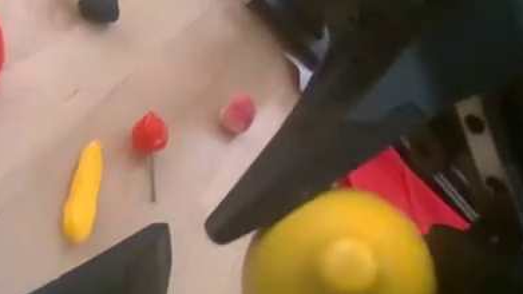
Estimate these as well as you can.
Question: how far r the fingers from the lemon at 337,285
[centimetres]
Answer: 2.5

